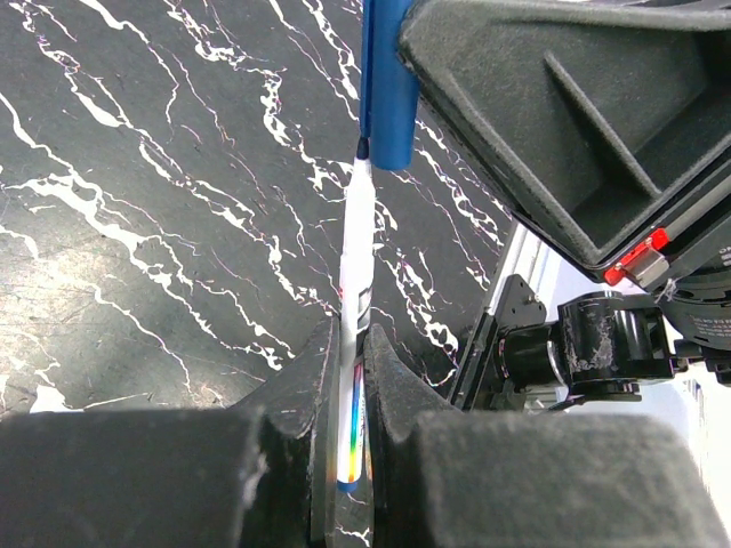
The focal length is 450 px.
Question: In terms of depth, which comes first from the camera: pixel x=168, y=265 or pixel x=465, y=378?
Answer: pixel x=168, y=265

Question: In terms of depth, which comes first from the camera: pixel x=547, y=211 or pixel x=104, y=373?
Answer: pixel x=547, y=211

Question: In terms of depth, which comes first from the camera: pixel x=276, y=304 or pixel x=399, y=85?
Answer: pixel x=399, y=85

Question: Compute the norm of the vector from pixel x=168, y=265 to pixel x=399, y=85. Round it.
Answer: roughly 0.22 meters

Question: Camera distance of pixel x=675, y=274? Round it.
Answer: roughly 0.12 meters

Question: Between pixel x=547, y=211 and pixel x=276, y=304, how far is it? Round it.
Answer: roughly 0.23 meters

